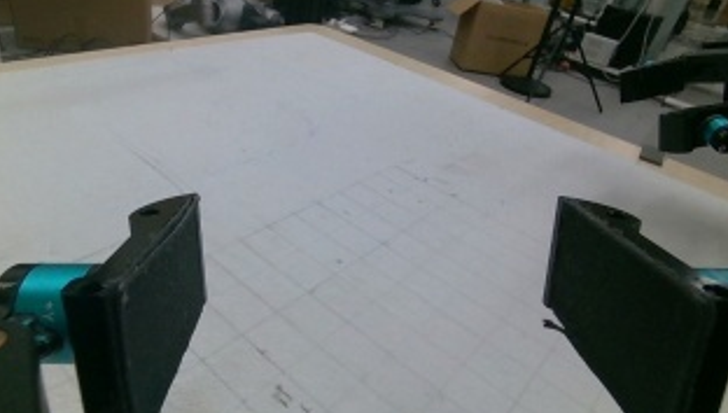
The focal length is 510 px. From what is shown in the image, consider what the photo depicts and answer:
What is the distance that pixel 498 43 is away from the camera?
2.725m

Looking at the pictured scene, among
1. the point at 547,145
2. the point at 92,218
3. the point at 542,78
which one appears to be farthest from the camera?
the point at 542,78

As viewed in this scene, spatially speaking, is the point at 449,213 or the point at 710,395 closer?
the point at 710,395

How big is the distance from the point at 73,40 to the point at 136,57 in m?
1.952

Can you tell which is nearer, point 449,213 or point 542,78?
point 449,213

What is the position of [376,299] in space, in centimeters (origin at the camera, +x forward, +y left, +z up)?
(23.4, -0.5, -4.3)

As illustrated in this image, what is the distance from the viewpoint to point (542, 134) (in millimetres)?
462

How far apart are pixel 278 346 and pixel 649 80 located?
0.335 metres

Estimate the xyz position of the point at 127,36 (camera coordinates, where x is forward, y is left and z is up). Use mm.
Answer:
(2059, 1006, 724)

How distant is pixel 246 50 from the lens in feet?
1.637

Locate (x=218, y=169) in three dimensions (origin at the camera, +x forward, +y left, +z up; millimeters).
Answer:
(300, 88, 23)

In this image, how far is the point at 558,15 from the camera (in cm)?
270.9

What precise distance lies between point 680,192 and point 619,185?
55mm

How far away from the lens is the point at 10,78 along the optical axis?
34.8 centimetres

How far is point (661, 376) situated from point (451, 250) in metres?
0.204

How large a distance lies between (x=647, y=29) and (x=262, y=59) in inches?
126.43

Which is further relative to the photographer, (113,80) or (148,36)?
(148,36)

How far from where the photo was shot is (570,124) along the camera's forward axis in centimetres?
54.3

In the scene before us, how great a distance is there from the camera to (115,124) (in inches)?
12.59

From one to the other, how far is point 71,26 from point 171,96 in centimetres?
201.9

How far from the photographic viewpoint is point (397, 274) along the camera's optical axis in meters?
0.253

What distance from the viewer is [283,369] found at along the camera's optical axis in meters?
0.191

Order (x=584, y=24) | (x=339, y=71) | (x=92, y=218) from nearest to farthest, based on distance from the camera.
(x=92, y=218) → (x=339, y=71) → (x=584, y=24)
